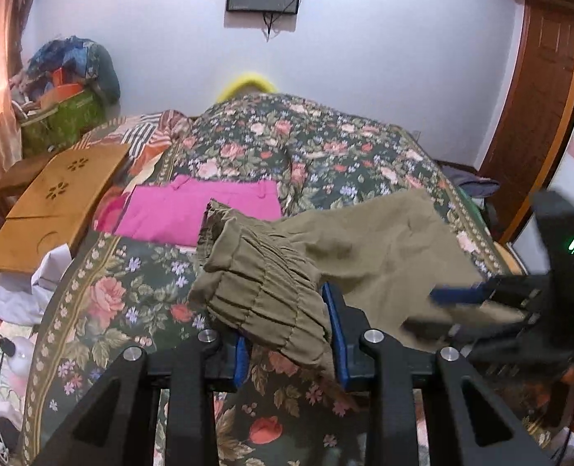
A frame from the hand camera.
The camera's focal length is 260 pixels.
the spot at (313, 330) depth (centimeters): 9.3
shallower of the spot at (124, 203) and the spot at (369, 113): spot at (124, 203)
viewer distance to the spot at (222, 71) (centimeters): 124.0
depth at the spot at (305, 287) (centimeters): 10.0
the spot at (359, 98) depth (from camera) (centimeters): 146.1
